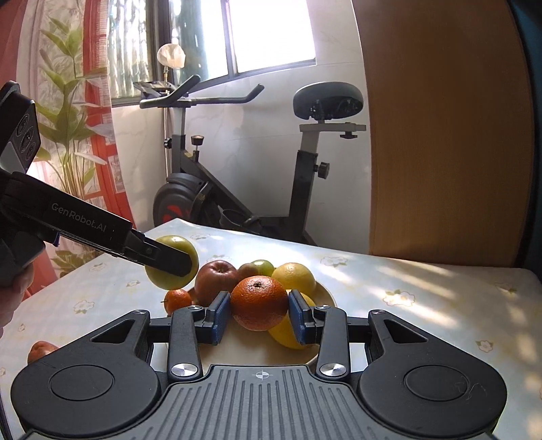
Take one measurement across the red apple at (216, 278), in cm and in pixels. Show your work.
Physical size ~ 5.9 cm
Edge pixels: (194, 293), (235, 267)
Size in pixels = sqrt((235 - 194)**2 + (293 - 267)**2) = 49 px
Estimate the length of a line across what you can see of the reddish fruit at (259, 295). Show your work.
Physical size ~ 3.2 cm
Edge pixels: (259, 275), (259, 330)
Size in pixels = 330 - 275 = 55 px
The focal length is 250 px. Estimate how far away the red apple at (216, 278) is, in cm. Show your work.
Depth = focal length * physical size / size in pixels = 250 * 5.9 / 49 = 30.1 cm
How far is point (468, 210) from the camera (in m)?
0.312
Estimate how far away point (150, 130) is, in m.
1.242
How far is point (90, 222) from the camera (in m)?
0.110
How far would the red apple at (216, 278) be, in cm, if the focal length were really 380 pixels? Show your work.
Depth = focal length * physical size / size in pixels = 380 * 5.9 / 49 = 45.8 cm
